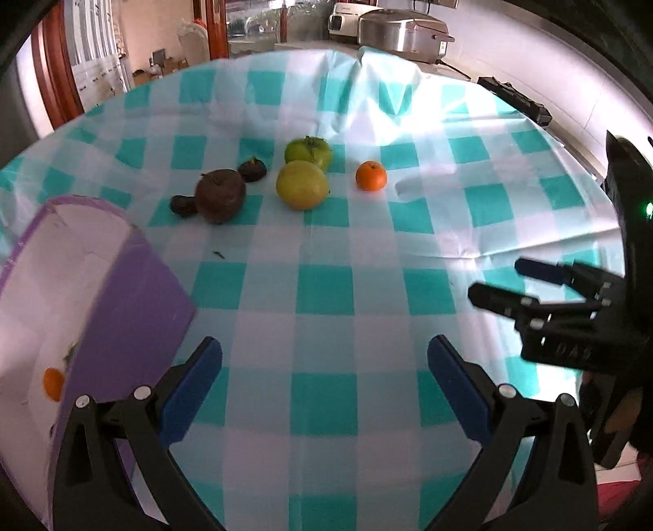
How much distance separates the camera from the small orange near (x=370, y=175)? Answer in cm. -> 31.9
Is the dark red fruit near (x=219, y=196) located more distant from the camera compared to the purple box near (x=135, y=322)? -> yes
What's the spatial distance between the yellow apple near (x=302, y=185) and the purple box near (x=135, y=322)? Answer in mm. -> 224
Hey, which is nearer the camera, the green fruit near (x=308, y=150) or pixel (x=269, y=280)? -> pixel (x=269, y=280)
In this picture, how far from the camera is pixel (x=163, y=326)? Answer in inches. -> 6.9
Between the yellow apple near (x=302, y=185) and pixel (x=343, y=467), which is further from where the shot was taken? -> yellow apple near (x=302, y=185)
